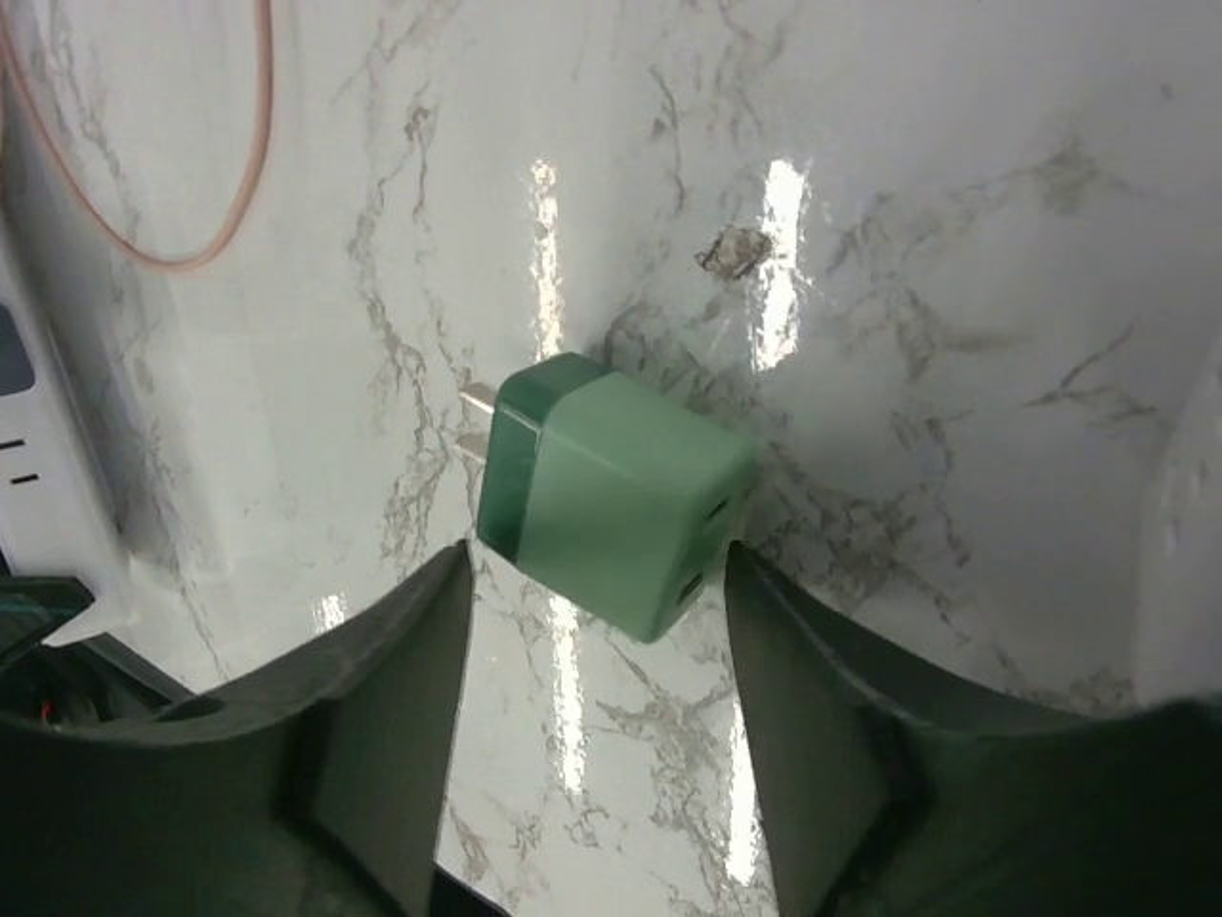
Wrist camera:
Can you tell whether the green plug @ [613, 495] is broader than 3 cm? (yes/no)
Yes.
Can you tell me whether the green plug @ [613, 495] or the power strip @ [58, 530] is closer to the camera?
green plug
